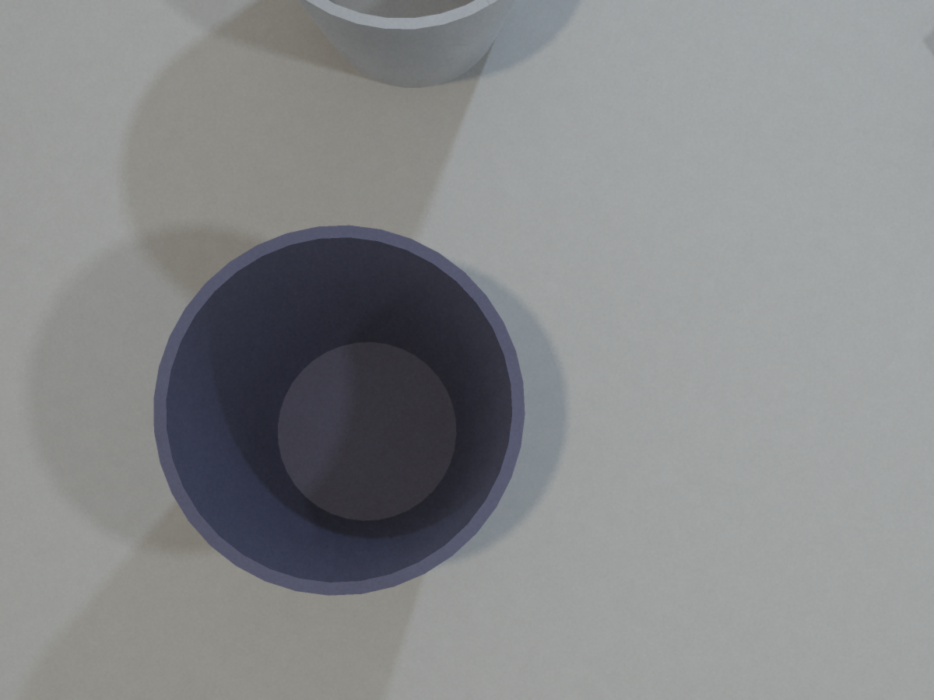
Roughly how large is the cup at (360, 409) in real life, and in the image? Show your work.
True size ≈ 8.7 cm
Edges: (154, 416), (524, 404)
Size in the image = √((524 − 154)² + (416 − 404)²) = 370 px
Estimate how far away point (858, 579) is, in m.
0.380
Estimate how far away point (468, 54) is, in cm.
37.0
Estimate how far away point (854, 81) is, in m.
0.401
